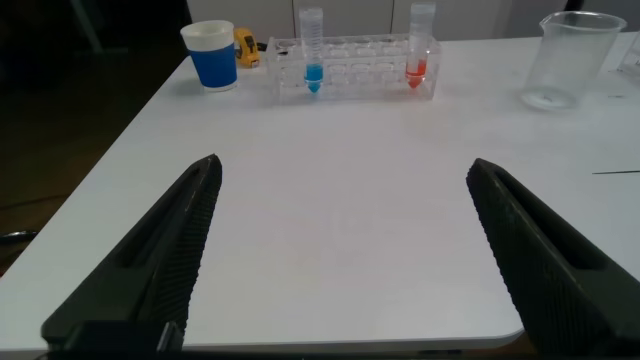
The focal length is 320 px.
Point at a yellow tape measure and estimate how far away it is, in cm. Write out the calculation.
Location: (247, 55)
Edge pixels: (245, 28), (248, 66)
Span in pixels = √((248 − 245)² + (66 − 28)²) = 38 px
True span ≈ 6.4 cm
Distance = focal length × true span ÷ span in pixels = 320 × 6.4 ÷ 38 = 53.9 cm
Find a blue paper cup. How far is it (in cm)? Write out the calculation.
Location: (207, 35)
Edge pixels: (206, 21), (211, 90)
Span in pixels = √((211 − 206)² + (90 − 21)²) = 69 px
True span ≈ 10.6 cm
Distance = focal length × true span ÷ span in pixels = 320 × 10.6 ÷ 69 = 49.2 cm
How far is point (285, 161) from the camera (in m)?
0.373
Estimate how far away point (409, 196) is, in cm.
32.0
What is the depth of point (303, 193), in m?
0.331
